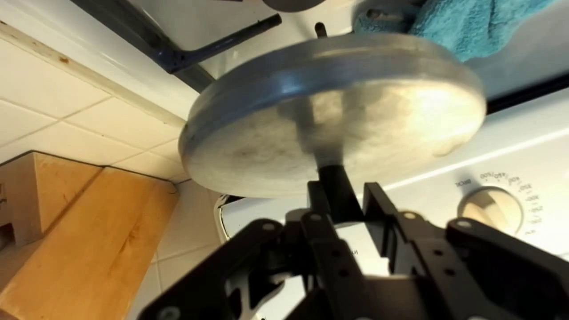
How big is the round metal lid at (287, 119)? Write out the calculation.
True size ≈ 12.7 cm
Opposite edges: (181, 134), (482, 93)
Size in pixels = sqrt((482 - 181)^2 + (134 - 93)^2) = 304 px
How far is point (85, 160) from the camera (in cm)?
37.7
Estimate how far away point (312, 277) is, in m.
0.11
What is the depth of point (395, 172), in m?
0.20
